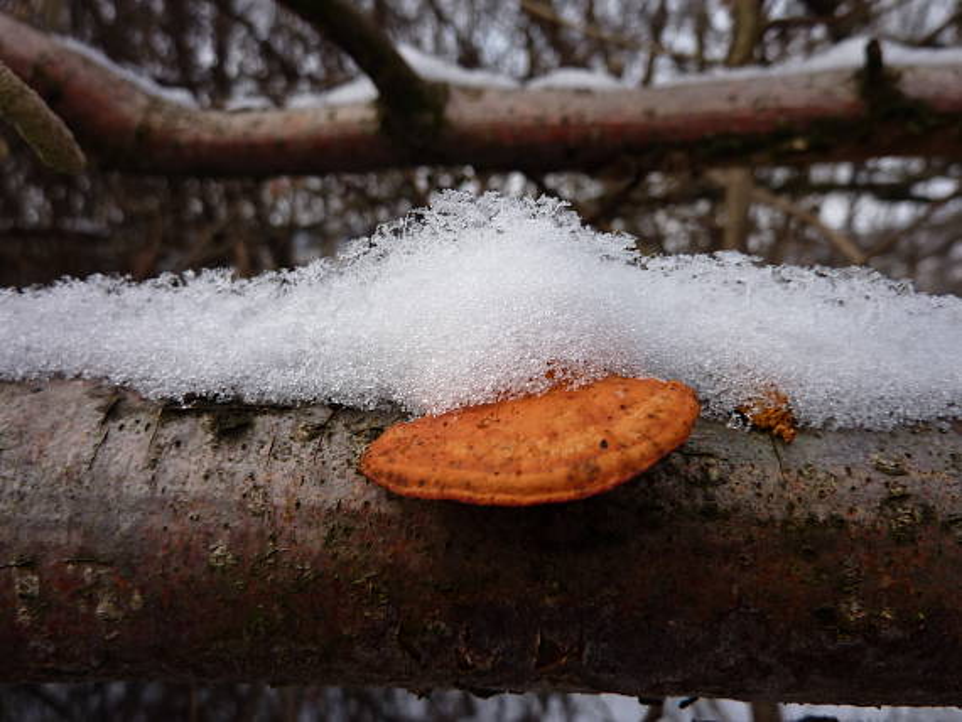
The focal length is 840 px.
Prompt: Give me the longest visible dimension of the fungus cap. Answer in metres.
Response: 0.053 m

Prompt: Camera-to-fungus cap range? Answer in metres.
Response: 0.132 m

